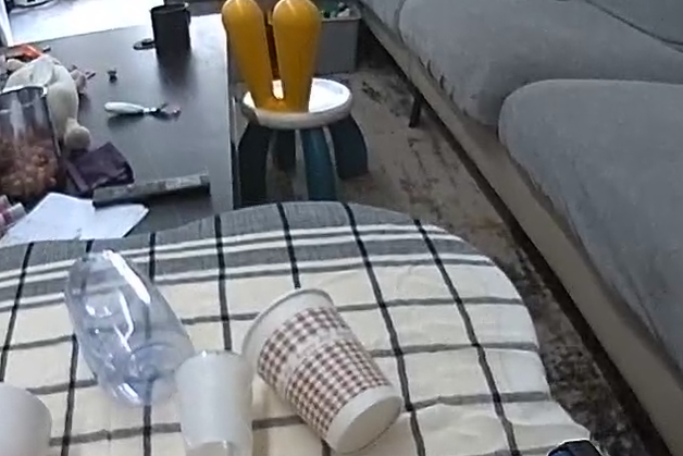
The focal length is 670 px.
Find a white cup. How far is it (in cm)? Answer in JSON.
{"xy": [0, 424], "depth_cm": 37.1}
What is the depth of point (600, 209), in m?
0.841
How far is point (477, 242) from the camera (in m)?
1.436
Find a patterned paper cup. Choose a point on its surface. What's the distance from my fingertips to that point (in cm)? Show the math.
Where the fingertips would meet: pixel (266, 443), depth ≈ 12.9 cm
Patterned paper cup: pixel (302, 346), depth ≈ 40.4 cm
Ahead = object depth - fingertip depth = 40.4 - 12.9 = 27.5 cm
Right of the fingertips ≈ 2.4 cm
Down from the fingertips ≈ 1.7 cm
Straight-line distance = sqrt(ahead^2 + right^2 + down^2) = sqrt(27.5^2 + 2.4^2 + 1.7^2) = 27.7 cm
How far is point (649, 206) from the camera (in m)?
0.761
